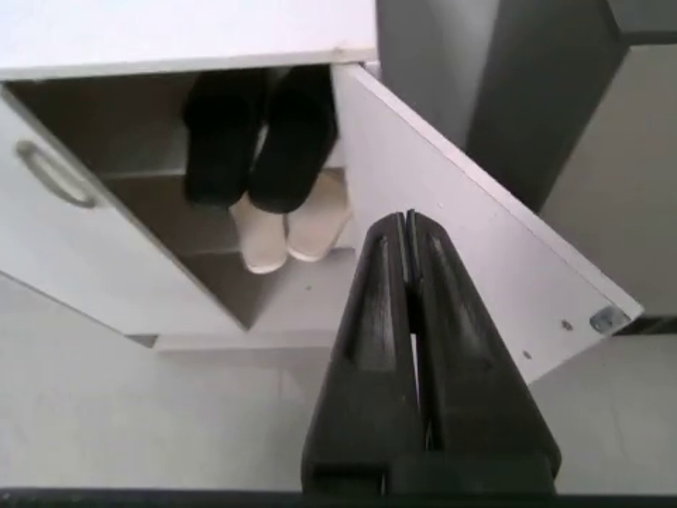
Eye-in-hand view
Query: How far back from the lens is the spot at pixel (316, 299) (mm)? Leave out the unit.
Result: 1030
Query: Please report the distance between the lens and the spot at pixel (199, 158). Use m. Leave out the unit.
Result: 0.598
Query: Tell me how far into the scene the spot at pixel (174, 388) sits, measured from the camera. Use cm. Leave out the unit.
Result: 115.0
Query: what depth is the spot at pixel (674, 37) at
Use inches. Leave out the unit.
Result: 13.2
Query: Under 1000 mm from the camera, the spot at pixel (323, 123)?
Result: Yep.
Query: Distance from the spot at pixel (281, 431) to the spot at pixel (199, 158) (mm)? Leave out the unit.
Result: 718
